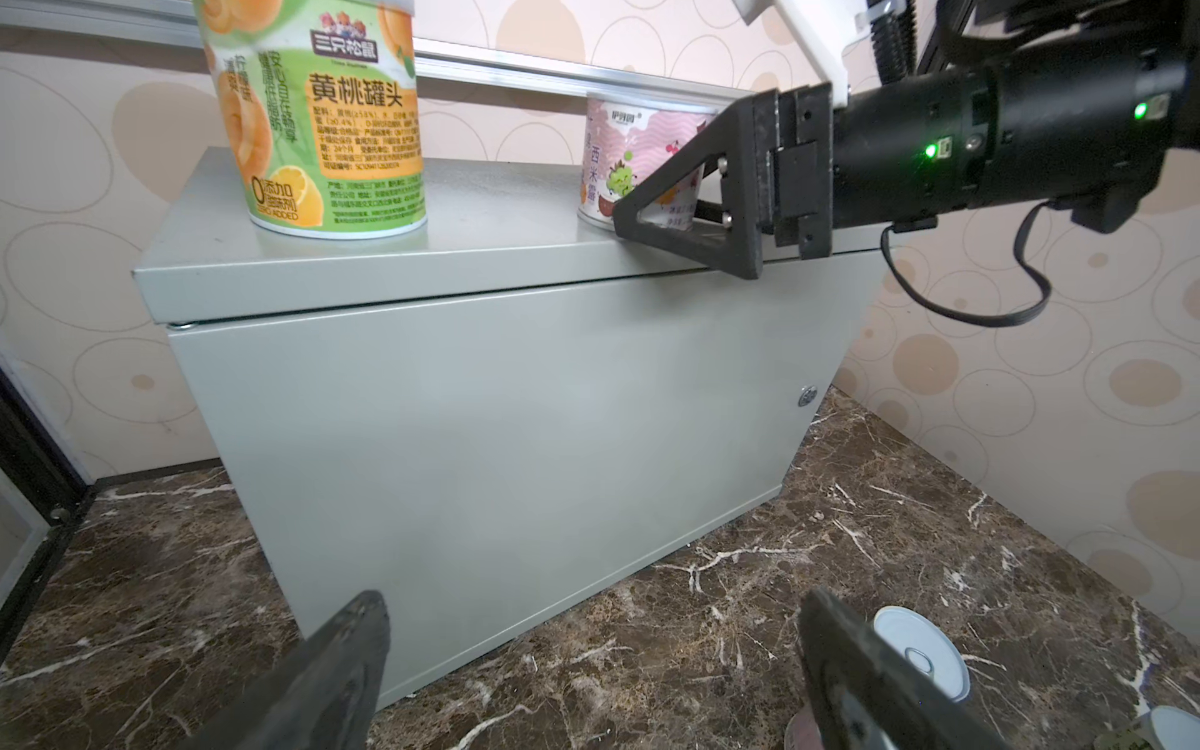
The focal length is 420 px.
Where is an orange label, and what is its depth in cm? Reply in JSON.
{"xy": [360, 110], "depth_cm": 16.1}
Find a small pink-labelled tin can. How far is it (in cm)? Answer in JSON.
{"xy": [639, 131], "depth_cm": 22.4}
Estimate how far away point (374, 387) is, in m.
0.20
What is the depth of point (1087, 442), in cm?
59.3
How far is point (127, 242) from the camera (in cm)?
40.4
